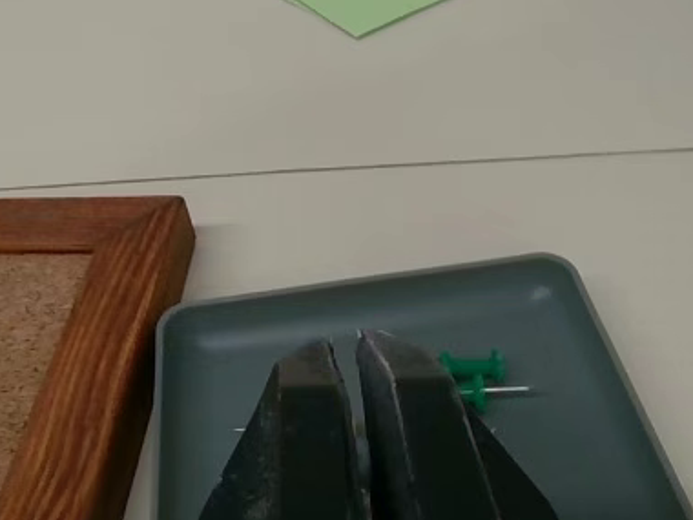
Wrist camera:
### Distance of the dark-grey tray seen at (615, 469) from the lens?
14.4 centimetres

### Farther one, the spot at (650, 163) or the green pushpin seen at (478, 369)?
the spot at (650, 163)

### which of the spot at (367, 199) and the spot at (35, 393) does the camera see from farther away
the spot at (367, 199)

### Estimate depth: the spot at (602, 422).
15.1 centimetres

